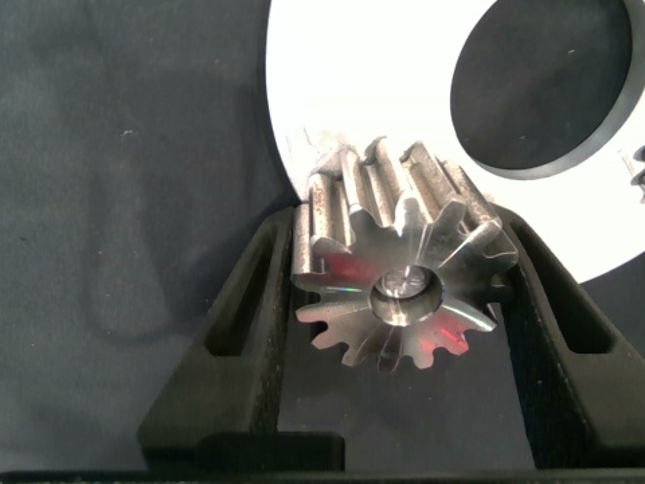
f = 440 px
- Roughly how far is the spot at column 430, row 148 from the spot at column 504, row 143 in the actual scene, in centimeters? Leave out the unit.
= 3
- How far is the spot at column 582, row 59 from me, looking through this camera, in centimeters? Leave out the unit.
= 11
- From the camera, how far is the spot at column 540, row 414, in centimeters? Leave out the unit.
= 8
